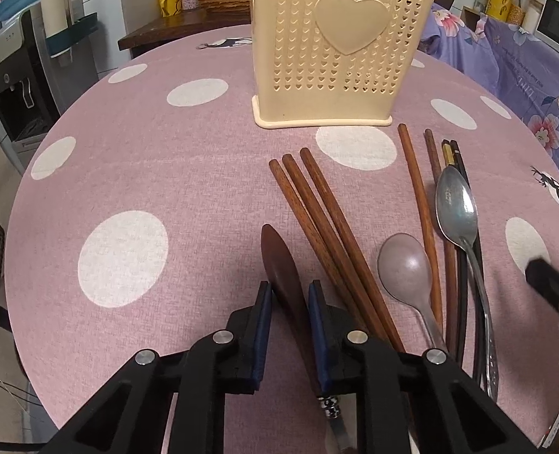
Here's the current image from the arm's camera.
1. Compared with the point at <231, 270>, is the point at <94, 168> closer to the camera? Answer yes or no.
no
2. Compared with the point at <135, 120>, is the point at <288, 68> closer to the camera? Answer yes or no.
yes
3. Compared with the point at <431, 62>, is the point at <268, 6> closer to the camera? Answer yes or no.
yes
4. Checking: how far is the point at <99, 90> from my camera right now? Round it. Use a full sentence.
Seen from the camera, the point at <99, 90> lies at a depth of 28 cm.
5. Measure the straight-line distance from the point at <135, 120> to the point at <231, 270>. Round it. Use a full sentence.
The point at <135, 120> and the point at <231, 270> sit about 20 cm from each other.
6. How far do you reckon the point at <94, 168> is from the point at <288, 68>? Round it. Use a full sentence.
The direct distance between the point at <94, 168> and the point at <288, 68> works out to 19 cm.
